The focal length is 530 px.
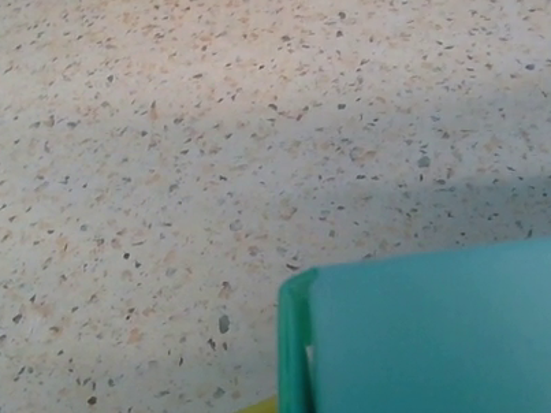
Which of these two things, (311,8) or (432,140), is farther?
(311,8)

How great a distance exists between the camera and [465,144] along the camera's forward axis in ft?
0.595

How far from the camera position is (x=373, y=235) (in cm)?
16.6

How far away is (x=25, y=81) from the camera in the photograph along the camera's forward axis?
22.9 centimetres

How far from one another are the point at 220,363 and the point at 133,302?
0.114 ft

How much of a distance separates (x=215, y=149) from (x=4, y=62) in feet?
0.361

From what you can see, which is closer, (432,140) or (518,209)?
(518,209)

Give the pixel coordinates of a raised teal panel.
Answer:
(529, 408)

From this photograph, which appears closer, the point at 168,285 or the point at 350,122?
the point at 168,285

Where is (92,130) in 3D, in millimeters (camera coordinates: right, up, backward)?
(-69, 28, -209)

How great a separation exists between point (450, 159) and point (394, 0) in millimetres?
88

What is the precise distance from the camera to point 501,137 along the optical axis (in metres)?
0.181

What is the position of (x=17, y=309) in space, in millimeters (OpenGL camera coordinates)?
(-79, -32, -170)

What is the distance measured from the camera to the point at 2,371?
15.9cm

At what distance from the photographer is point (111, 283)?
170 mm

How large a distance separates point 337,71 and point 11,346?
0.147 metres

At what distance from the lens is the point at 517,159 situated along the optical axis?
0.175m

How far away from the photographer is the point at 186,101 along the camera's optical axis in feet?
0.691
